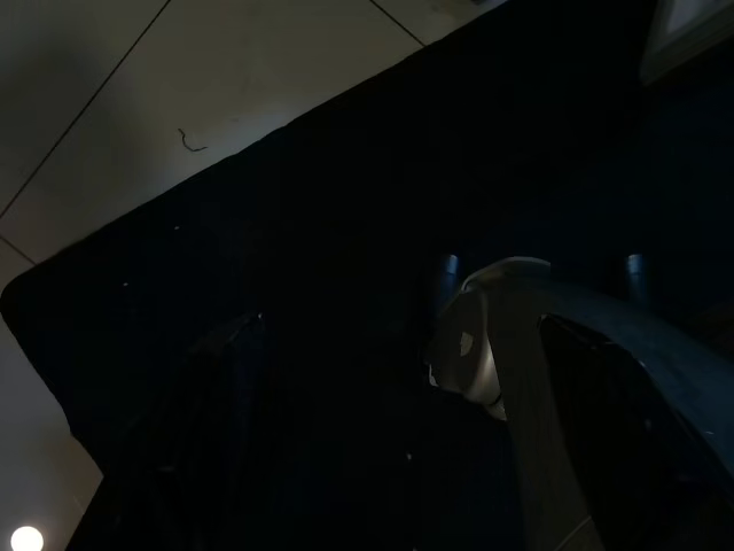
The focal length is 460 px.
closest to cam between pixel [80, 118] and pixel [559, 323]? Pixel [559, 323]
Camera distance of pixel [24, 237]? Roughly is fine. About 66 cm
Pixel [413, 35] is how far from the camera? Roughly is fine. About 62 cm
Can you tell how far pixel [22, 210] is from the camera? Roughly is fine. About 66 cm
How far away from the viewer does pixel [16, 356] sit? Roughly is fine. About 67 cm
